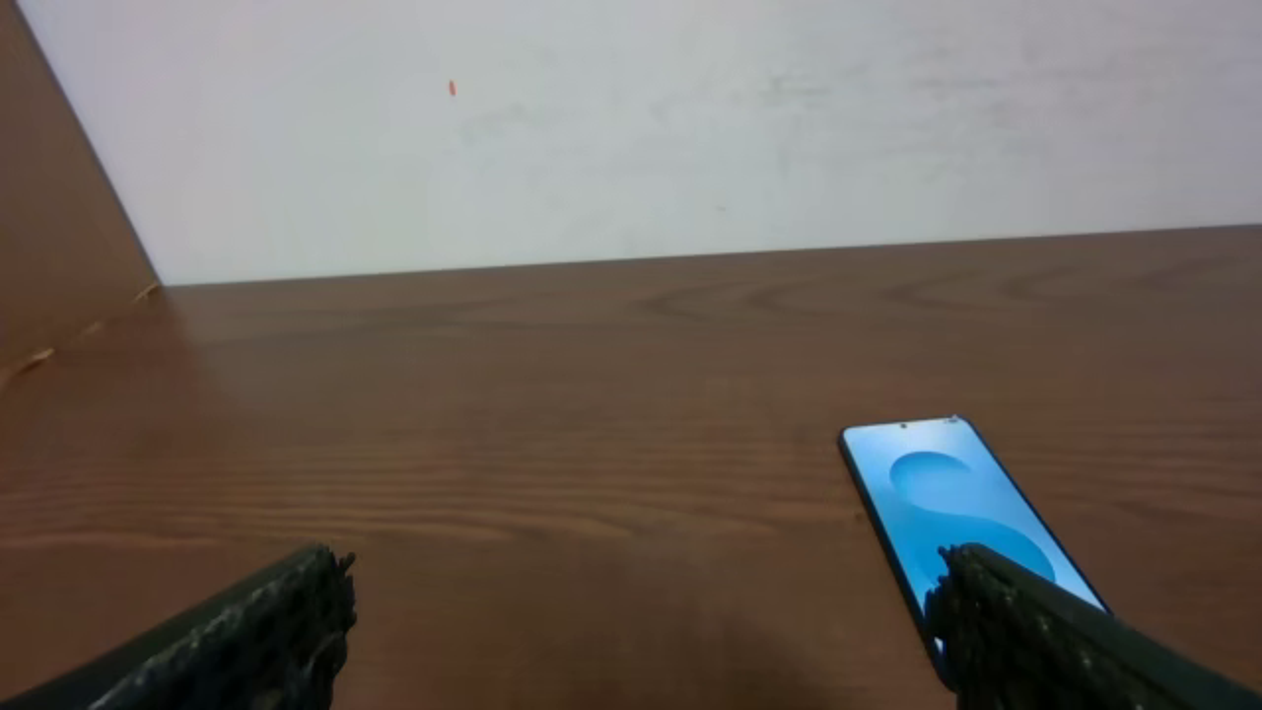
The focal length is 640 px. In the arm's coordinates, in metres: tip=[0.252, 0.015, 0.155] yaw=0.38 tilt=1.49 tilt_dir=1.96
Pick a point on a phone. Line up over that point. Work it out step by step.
Phone: pixel (943, 499)
Going straight down, the gripper lands: below the picture
Offset right in the picture ~ 0.140 m
Offset up in the picture ~ 0.166 m
Picture right, in the arm's axes = (cos(yaw), sin(yaw)) = (cos(0.38), sin(0.38)) = (0.929, 0.371)
Picture up, in the arm's axes = (-sin(yaw), cos(yaw)) = (-0.371, 0.929)
Move = offset right * picture right + offset up * picture up = 0.140 * (0.929, 0.371) + 0.166 * (-0.371, 0.929) = (0.068, 0.206) m
New position = tip + move = (0.252, 0.015) + (0.068, 0.206) = (0.320, 0.221) m
Distance to move = sqrt(0.068**2 + 0.206**2) = 0.217 m
Lined up already (within 0.02 m)? 0.217 >= 0.02, so no
